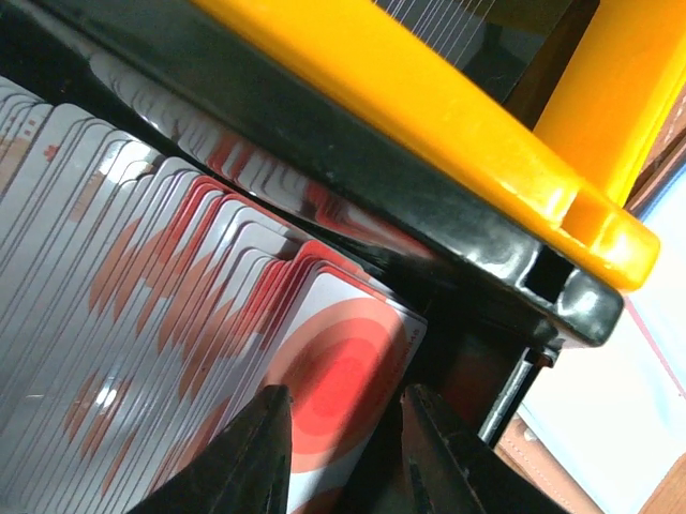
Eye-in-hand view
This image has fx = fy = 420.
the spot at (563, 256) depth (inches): 2.5
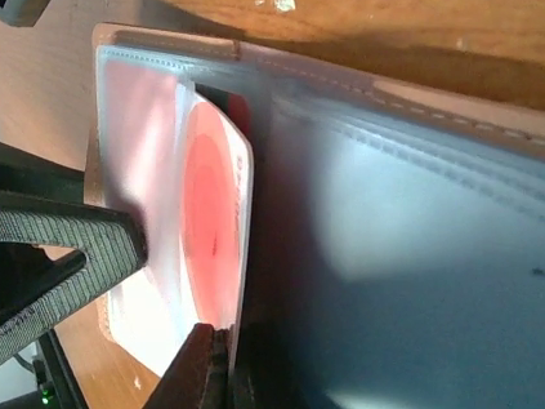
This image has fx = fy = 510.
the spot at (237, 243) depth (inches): 3.9
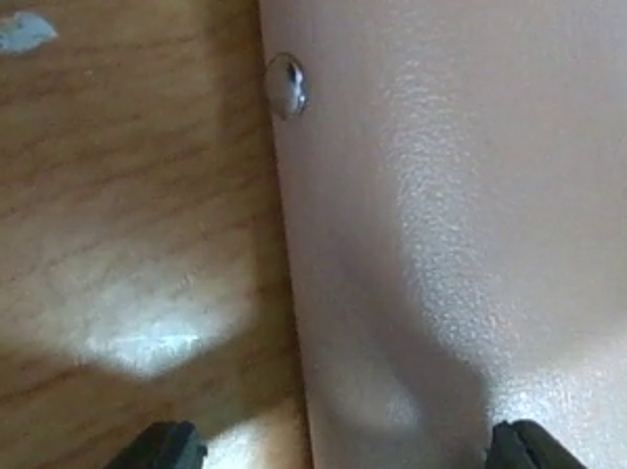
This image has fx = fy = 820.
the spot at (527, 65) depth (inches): 3.6
